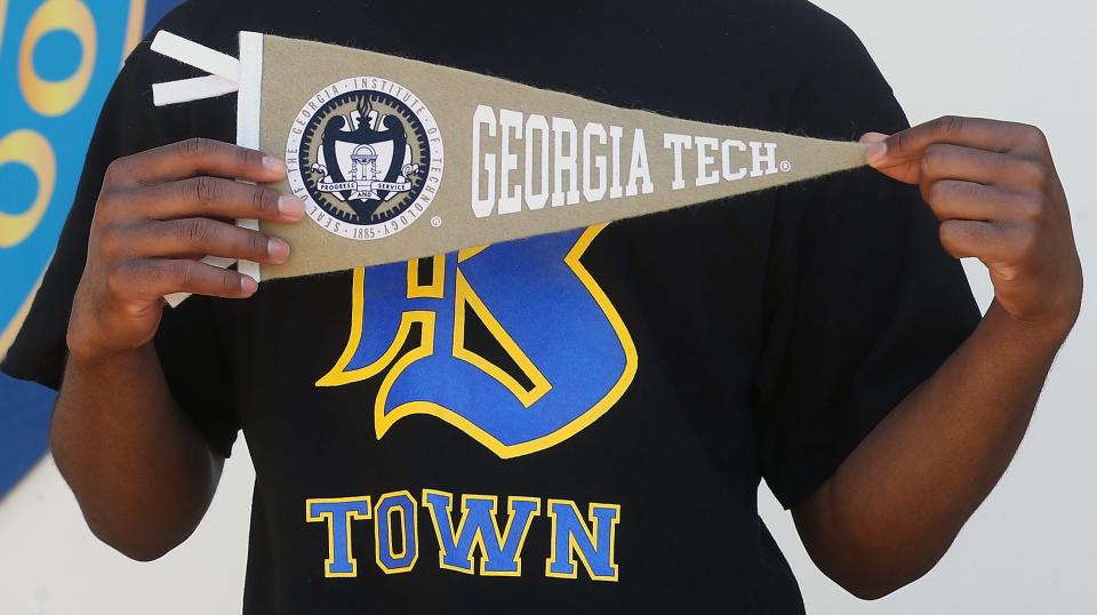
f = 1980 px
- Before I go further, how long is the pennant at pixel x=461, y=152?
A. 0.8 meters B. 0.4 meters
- B
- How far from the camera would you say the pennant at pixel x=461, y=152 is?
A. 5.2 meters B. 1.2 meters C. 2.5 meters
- B
